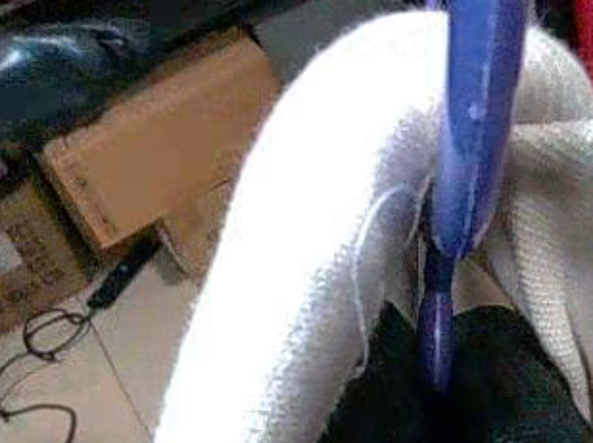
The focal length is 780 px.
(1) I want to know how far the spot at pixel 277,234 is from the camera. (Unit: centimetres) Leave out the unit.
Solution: 6.5
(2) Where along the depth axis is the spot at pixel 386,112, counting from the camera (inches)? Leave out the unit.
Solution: 2.7
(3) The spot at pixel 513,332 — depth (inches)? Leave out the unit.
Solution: 3.4
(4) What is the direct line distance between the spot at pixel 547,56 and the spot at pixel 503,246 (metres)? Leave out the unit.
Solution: 0.021
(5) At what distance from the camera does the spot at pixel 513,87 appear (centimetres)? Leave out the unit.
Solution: 6.4
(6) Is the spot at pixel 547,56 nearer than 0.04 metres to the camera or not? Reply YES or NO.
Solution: NO
